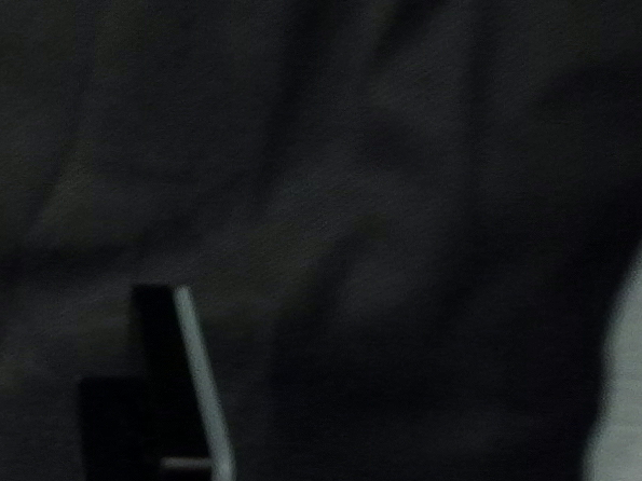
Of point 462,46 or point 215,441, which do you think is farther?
point 462,46

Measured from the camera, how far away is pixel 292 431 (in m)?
0.216

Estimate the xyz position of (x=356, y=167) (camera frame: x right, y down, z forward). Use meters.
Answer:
(0.005, -0.012, 0.198)

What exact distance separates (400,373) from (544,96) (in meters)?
0.053

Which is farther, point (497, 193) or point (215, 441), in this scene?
point (497, 193)

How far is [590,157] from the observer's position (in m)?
0.200

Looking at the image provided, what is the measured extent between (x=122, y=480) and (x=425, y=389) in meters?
0.104

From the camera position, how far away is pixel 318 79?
0.633 ft

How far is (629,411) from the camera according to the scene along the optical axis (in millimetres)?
228

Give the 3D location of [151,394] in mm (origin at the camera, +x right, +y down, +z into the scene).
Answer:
(-18, 16, 120)

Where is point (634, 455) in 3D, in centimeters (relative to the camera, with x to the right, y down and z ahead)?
(5.6, 4.1, 23.2)

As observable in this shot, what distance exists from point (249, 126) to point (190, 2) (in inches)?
0.91

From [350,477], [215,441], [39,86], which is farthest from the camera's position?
[350,477]

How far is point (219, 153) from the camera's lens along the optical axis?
19.5cm

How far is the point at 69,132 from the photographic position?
0.623 ft

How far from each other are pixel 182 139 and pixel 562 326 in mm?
73

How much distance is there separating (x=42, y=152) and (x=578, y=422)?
0.357 feet

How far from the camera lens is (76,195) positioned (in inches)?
7.64

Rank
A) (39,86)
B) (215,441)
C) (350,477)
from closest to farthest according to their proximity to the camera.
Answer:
1. (215,441)
2. (39,86)
3. (350,477)

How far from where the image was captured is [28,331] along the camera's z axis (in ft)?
0.665

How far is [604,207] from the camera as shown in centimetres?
20.4

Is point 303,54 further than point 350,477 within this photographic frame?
No
